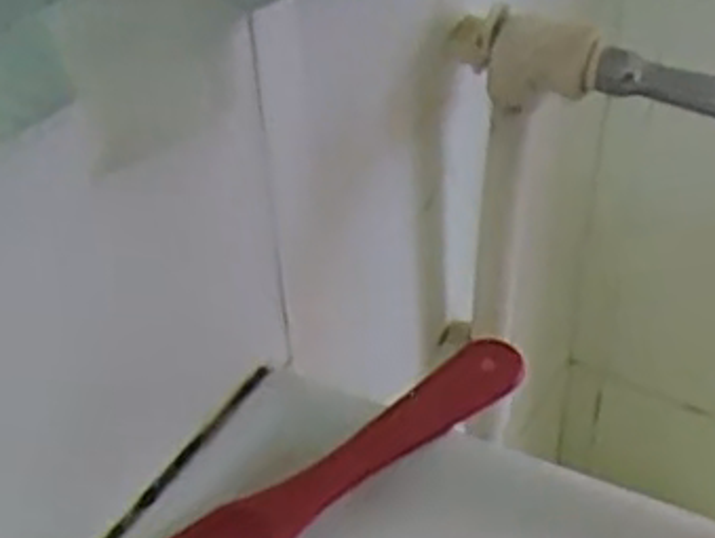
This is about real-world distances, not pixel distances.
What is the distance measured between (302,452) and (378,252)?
0.184 meters

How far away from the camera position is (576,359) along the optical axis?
1.050m

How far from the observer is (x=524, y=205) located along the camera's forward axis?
3.151 feet

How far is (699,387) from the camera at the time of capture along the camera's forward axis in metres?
1.044

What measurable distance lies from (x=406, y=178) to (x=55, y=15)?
0.479 metres

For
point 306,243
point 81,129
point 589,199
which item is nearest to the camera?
point 81,129

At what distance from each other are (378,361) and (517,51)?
0.245m

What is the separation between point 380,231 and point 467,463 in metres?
0.194

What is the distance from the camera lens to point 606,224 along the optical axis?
3.191 feet

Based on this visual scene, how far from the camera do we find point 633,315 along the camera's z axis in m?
1.021

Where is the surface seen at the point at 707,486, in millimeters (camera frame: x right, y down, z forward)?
(303, 188, 1081)

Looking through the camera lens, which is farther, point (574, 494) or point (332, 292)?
point (332, 292)

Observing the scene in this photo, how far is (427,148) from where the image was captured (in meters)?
0.655

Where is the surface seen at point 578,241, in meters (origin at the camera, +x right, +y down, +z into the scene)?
(0.172, -0.021, 0.982)

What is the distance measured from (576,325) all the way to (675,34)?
0.285m

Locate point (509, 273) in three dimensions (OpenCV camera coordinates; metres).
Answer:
(0.121, 0.003, 1.004)

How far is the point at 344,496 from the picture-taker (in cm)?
52.7

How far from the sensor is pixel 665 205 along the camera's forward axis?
96.2cm

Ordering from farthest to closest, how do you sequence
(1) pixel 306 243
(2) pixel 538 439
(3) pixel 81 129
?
(2) pixel 538 439 > (1) pixel 306 243 > (3) pixel 81 129

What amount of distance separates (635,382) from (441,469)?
55.6 cm

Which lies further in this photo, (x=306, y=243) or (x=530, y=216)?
(x=530, y=216)

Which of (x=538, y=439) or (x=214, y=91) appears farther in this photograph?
(x=538, y=439)

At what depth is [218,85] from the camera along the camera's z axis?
216 millimetres
